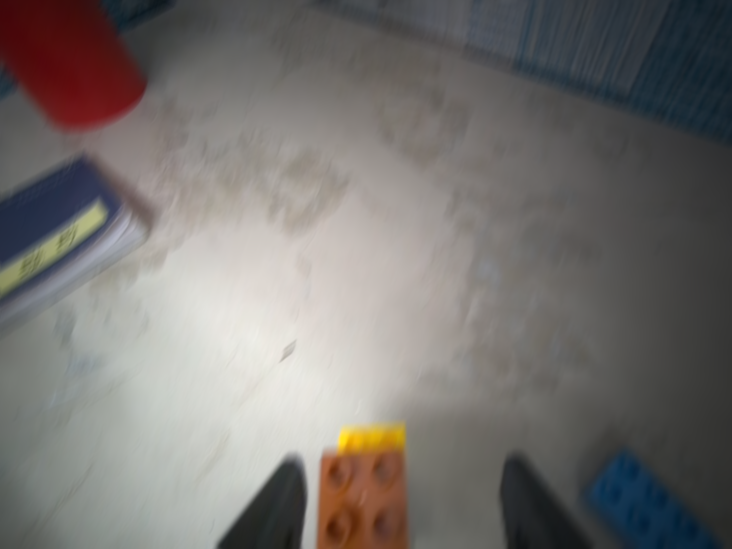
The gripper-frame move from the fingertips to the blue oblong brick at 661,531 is 0.130 m to the right, 0.114 m down and 0.059 m forward.
